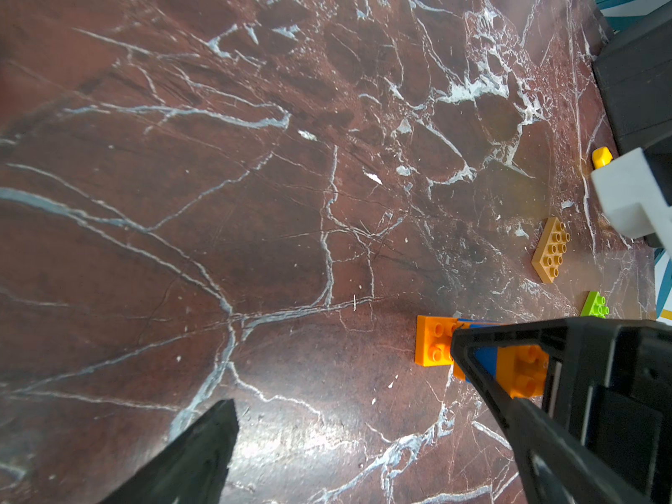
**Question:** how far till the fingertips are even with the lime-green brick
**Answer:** 0.22 meters

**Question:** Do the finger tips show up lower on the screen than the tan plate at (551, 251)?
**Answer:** yes

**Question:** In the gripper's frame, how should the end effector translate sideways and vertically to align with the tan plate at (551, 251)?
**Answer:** right: 0.19 meters, down: 0.04 meters

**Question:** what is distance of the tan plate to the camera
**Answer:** 0.29 meters

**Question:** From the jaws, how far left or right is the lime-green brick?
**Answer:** right: 0.28 meters

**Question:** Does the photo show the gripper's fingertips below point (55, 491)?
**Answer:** no

